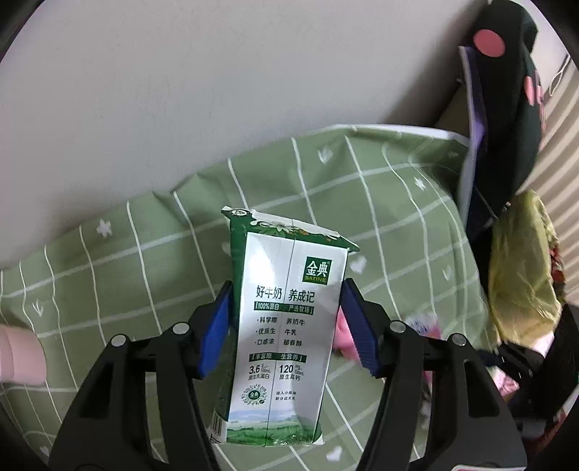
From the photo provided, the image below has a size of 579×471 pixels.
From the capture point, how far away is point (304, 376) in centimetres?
9.2

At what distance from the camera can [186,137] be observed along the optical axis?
5.13 inches

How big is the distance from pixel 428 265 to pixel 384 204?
0.270 feet

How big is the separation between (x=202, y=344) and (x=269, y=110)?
15.0 cm

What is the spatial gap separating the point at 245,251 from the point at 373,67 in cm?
17.5

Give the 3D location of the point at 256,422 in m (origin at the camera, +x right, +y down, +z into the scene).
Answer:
(-0.015, 0.092, 0.078)

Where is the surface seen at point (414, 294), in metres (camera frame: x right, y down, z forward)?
(0.127, 0.061, 0.189)

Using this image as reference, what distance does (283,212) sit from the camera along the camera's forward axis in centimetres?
16.8

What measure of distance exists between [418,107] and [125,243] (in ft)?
1.123

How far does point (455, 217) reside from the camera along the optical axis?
190mm

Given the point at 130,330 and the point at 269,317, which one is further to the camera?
the point at 130,330

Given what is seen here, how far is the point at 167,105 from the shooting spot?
102 mm

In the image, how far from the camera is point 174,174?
0.151 meters

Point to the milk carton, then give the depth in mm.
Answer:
(282,326), 95 mm

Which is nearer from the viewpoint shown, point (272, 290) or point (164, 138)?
point (272, 290)

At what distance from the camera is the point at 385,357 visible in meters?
0.063

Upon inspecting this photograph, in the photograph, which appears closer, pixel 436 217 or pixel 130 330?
pixel 130 330

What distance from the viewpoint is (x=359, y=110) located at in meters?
0.183
